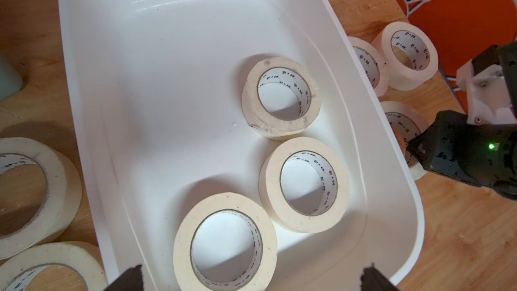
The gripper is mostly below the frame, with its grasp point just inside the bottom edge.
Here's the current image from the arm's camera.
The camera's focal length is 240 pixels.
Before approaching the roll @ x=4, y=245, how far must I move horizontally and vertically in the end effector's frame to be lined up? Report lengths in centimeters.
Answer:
Left 23.4 centimeters, down 9.5 centimeters.
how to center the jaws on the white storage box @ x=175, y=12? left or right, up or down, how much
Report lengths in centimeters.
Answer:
Left 11.6 centimeters, up 9.4 centimeters.
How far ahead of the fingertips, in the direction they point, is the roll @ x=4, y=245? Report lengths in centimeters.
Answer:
About 9.9 centimeters.
